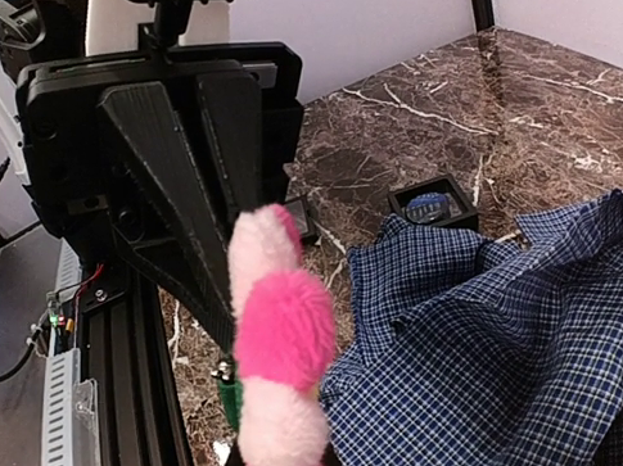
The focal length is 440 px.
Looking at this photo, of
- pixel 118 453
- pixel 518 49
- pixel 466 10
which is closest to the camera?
pixel 118 453

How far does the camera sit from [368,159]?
0.516 metres

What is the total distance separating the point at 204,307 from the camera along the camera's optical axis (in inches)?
4.34

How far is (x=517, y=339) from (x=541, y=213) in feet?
0.634

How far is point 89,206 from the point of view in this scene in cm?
14.0

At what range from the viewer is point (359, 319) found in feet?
1.059

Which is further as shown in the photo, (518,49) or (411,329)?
(518,49)

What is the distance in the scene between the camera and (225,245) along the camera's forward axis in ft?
0.327

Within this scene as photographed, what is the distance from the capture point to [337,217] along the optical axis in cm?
45.4

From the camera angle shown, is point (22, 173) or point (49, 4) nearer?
point (49, 4)

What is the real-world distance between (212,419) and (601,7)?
2.384ft

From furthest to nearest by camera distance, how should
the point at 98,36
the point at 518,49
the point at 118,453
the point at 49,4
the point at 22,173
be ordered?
1. the point at 518,49
2. the point at 22,173
3. the point at 118,453
4. the point at 49,4
5. the point at 98,36

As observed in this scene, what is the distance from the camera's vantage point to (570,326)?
0.202 meters

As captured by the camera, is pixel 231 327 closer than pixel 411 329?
Yes

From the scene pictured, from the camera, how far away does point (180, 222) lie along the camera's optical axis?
0.323 feet

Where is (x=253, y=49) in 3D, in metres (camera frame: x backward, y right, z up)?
(-0.146, -0.020, 0.065)

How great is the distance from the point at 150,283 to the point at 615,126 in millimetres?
578

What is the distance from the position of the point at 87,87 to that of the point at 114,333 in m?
0.365

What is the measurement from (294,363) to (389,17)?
774mm

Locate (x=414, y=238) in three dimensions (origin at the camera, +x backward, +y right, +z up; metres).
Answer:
(-0.354, 0.084, -0.004)

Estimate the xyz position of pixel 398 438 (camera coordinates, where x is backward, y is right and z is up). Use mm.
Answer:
(-214, 47, -109)

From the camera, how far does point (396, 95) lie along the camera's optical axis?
62.4 cm

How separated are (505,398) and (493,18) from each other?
31.00 inches
